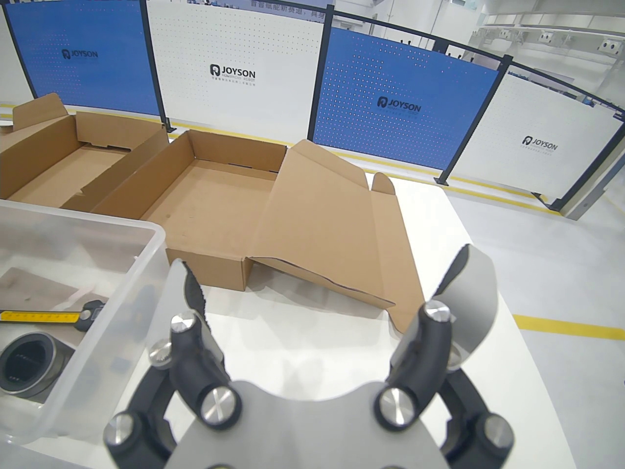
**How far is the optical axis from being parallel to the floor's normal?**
47 degrees

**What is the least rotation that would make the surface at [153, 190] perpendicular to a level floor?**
6 degrees

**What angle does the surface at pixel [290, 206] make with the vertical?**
79 degrees

